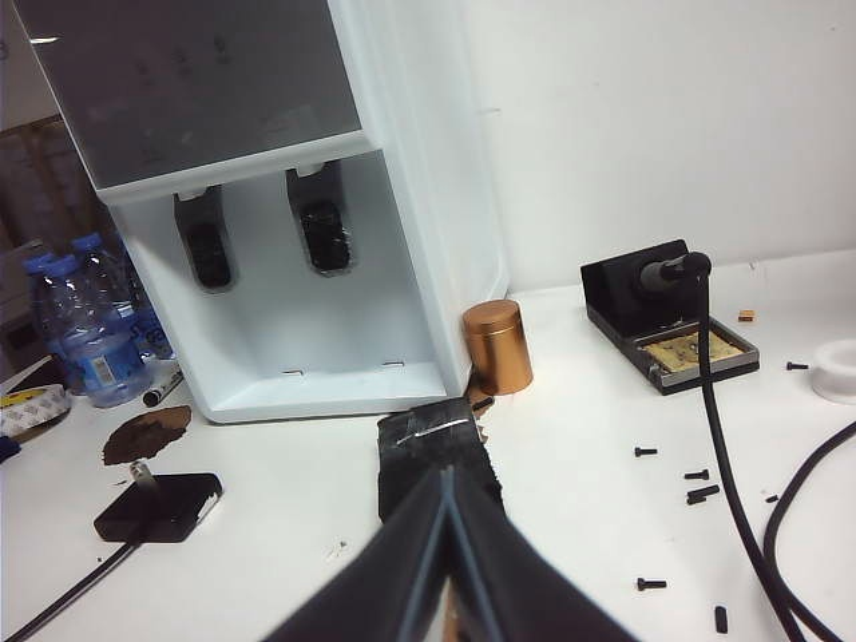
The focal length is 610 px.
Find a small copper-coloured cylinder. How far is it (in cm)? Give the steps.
Pixel: (498, 347)
Opposite edges: (487, 301), (507, 394)
Apparent size = √((507 - 487)² + (394 - 301)²) = 95 px
Real size ≈ 7.5 cm
Distance from the camera = focal length · real size / apparent size = 610 · 7.5 / 95 = 48.2 cm
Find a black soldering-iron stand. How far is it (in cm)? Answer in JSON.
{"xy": [669, 327], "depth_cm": 48.6}
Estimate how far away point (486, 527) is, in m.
0.08
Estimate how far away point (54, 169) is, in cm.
171.8
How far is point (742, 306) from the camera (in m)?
0.52
